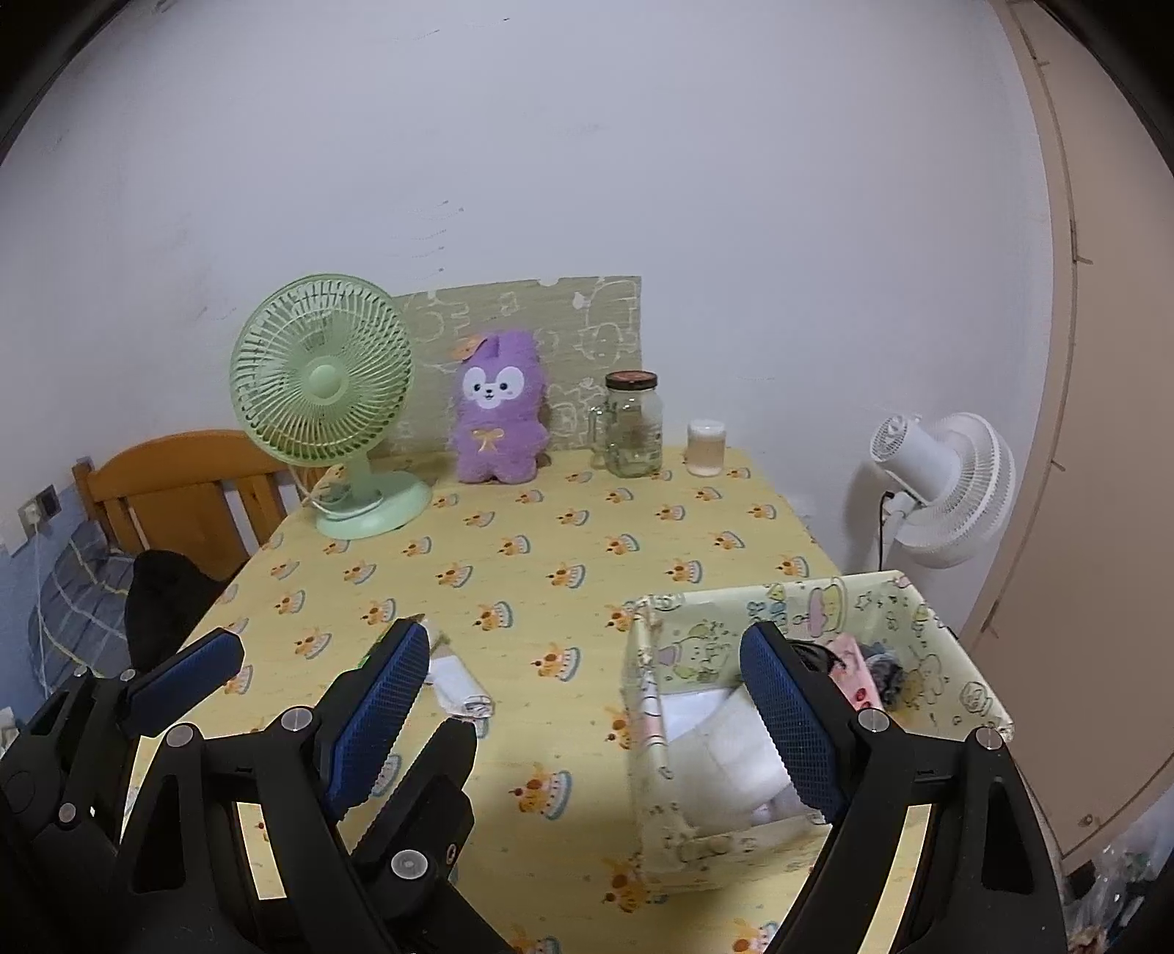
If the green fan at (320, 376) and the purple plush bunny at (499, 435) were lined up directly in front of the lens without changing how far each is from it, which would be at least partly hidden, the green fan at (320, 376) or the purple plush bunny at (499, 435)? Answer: the purple plush bunny
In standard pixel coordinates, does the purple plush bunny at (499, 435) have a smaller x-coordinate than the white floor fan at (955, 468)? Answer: yes
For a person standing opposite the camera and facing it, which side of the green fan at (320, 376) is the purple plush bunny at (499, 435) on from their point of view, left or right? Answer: left
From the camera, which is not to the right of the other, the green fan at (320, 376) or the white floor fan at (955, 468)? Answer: the green fan
